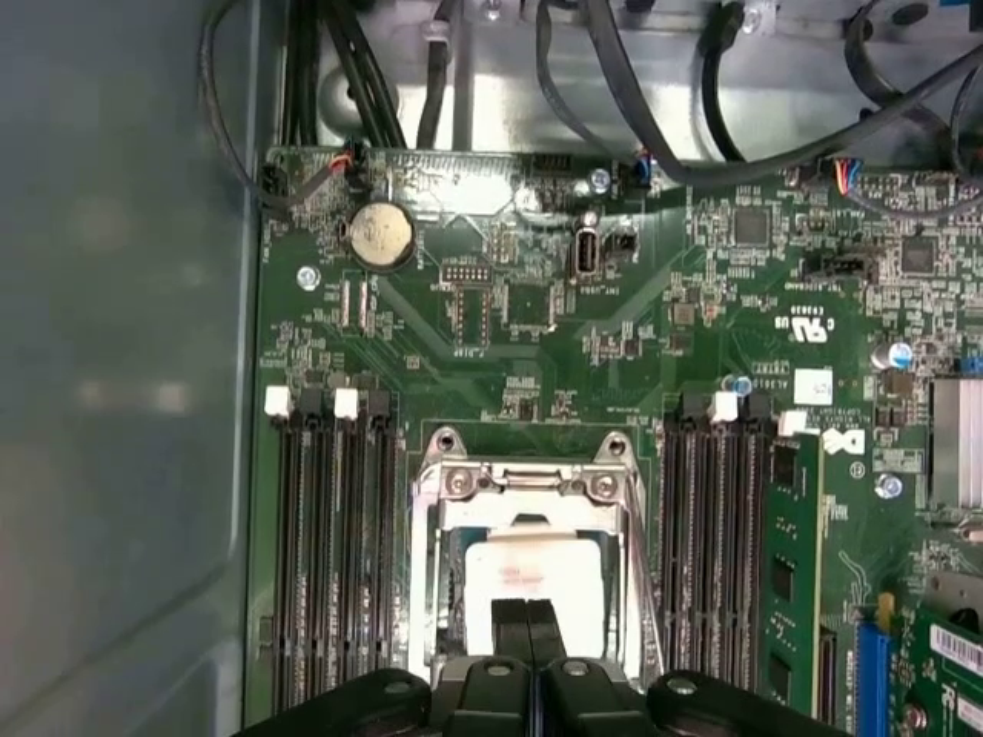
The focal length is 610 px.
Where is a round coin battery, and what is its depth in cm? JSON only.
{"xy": [380, 234], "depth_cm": 19.4}
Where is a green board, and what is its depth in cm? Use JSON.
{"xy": [645, 340], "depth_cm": 20.2}
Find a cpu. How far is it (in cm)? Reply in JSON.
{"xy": [541, 561], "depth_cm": 19.0}
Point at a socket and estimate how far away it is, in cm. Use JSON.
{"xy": [447, 489], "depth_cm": 19.3}
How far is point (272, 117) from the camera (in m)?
0.207
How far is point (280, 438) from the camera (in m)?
0.193
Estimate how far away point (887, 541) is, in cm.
20.2
